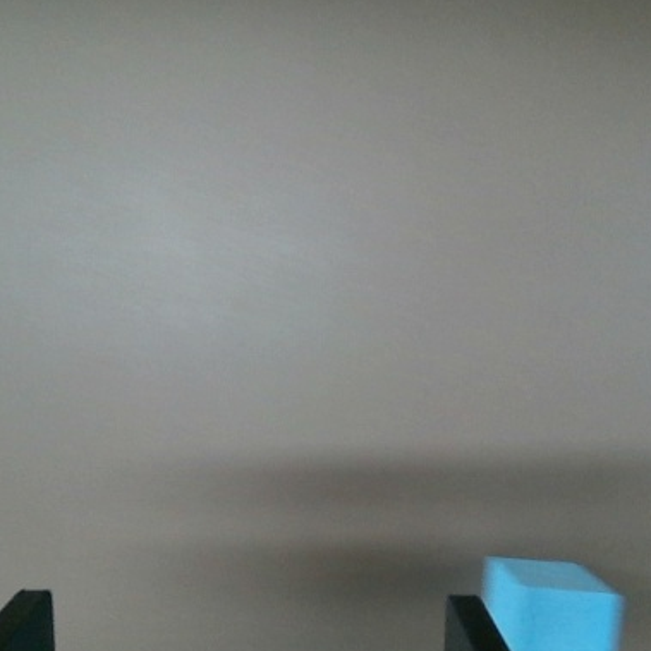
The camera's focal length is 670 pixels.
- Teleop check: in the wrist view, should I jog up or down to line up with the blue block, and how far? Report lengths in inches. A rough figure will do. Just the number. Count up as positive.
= -4
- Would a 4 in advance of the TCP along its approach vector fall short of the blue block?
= Yes.
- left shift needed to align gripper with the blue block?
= No.
